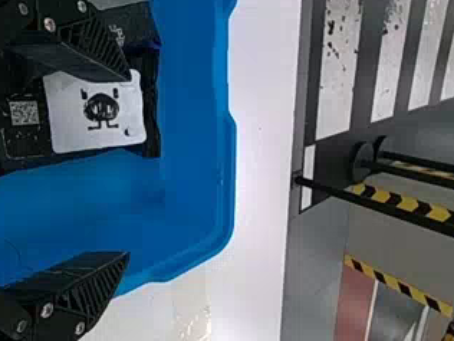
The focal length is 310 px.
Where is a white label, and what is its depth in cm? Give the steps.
Position in the image: (95, 108)
Edges: (49, 114), (143, 102)
Apparent size = sqrt((143 - 49)^2 + (114 - 102)^2) = 95 px
True size: about 5.9 cm
Distance from the camera = focal length * true size / apparent size = 310 * 5.9 / 95 = 19.3 cm
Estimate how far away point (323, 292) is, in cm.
251.8
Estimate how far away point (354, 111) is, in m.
2.144
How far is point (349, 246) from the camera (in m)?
2.542
